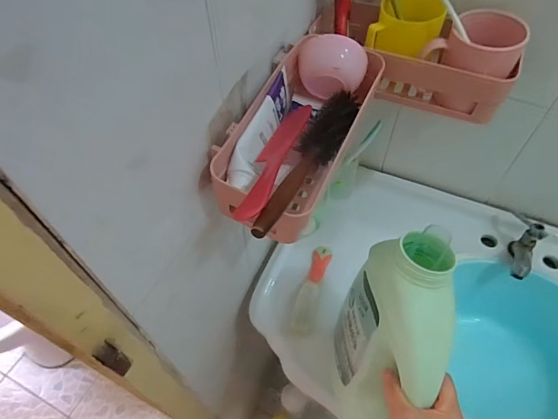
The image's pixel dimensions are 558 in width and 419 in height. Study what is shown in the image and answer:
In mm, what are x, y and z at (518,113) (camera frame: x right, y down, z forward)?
(363, -146, 582)

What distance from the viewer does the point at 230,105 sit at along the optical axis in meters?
0.404

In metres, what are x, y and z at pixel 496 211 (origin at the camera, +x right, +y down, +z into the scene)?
(0.396, 0.003, 0.700)

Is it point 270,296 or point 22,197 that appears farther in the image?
point 270,296

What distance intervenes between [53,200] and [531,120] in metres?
0.633

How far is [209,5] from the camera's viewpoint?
31.9 centimetres

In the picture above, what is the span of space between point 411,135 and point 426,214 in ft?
0.509

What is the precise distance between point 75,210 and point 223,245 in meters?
0.280

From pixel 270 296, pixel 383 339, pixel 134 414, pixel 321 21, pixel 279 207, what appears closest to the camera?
pixel 279 207

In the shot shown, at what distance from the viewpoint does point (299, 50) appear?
19.14 inches

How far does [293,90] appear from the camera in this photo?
517 millimetres

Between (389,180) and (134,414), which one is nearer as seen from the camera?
(389,180)

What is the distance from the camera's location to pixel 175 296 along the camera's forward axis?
1.480 feet

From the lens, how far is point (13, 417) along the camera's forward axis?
1.275 meters

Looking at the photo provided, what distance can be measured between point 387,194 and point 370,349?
0.395 m

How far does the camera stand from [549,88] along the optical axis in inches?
21.04

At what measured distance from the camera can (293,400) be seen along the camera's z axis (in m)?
1.081

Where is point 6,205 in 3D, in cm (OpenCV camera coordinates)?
(-15.8, -0.2, 22.3)

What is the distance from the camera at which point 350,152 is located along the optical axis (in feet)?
2.308

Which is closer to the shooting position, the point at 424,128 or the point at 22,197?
the point at 22,197

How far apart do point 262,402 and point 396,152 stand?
94.9 cm

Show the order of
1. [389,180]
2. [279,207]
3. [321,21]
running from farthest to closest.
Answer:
1. [389,180]
2. [321,21]
3. [279,207]

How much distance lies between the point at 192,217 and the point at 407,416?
0.289 m
